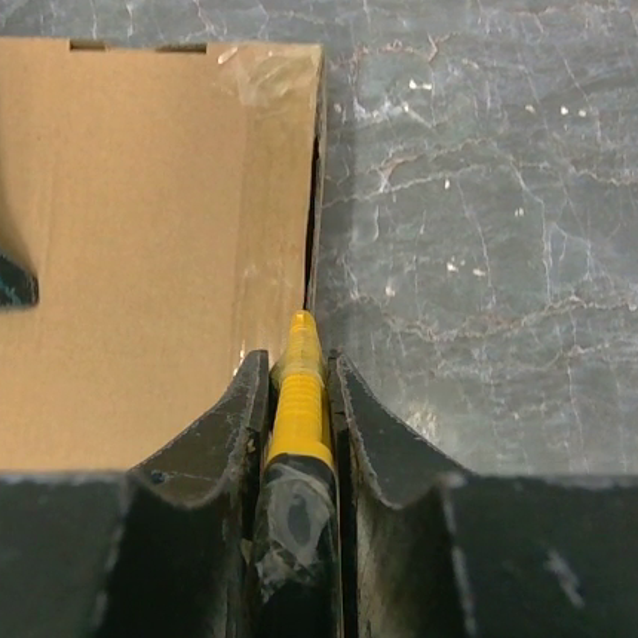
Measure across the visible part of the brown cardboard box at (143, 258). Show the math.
Real span ~ 10.8 cm
Edge pixels: (4, 250), (312, 269)
Span in pixels = sqrt((312 - 4)**2 + (269 - 250)**2) = 309 px
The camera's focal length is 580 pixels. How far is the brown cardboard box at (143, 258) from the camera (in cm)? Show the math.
Distance = focal length * real span / span in pixels = 580 * 10.8 / 309 = 20.3 cm
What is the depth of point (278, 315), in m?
0.194
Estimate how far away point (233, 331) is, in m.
0.194
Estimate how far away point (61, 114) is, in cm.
20.4
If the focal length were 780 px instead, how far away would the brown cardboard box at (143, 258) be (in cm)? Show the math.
Distance = focal length * real span / span in pixels = 780 * 10.8 / 309 = 27.3 cm
